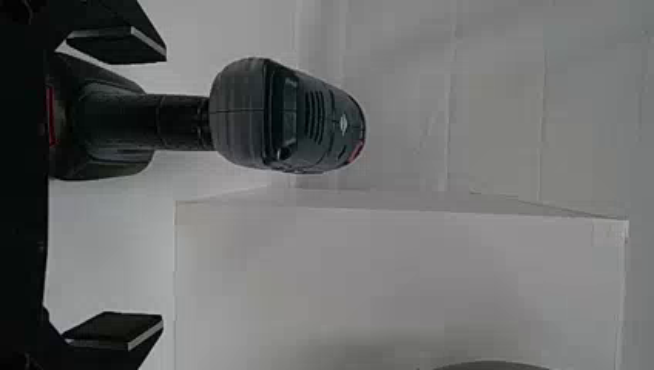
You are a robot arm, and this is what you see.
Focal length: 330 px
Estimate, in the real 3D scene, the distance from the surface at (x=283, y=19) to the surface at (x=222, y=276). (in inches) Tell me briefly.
approx 24.8 inches

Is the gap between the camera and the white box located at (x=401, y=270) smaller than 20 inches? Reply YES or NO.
YES.

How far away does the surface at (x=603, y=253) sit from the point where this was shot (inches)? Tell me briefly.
11.1 inches.

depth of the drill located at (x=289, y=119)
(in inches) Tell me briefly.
Roughly 4.7 inches.

